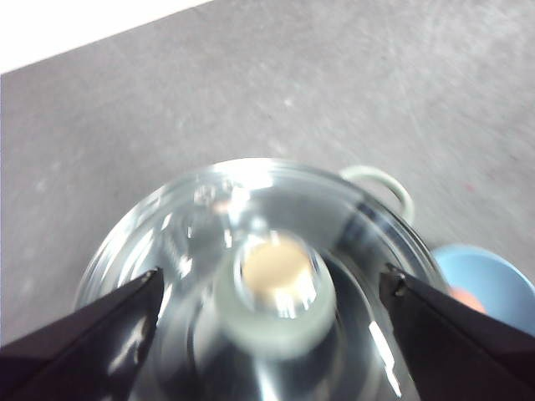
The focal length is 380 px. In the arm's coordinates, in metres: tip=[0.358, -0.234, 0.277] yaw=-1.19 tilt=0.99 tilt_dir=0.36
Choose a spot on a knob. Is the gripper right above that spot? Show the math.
Knob: at (276, 288)
Where the gripper would land: (269, 348)
Error right in the picture ≈ 0.004 m
Error up in the picture ≈ 0.023 m
Picture right, in the arm's axes = (cos(yaw), sin(yaw)) = (cos(-1.19), sin(-1.19)) = (0.372, -0.928)
Picture up, in the arm's axes = (-sin(yaw), cos(yaw)) = (0.928, 0.372)
Move = error right * picture right + error up * picture up = 0.004 * (0.372, -0.928) + 0.023 * (0.928, 0.372) = (0.023, 0.005) m
Target = tip + move = (0.358, -0.234) + (0.023, 0.005) = (0.381, -0.229) m
Length of the move = sqrt(0.023^2 + 0.005^2) = 0.024 m
Lined up (within 0.02 m)? 0.024 >= 0.02, so no
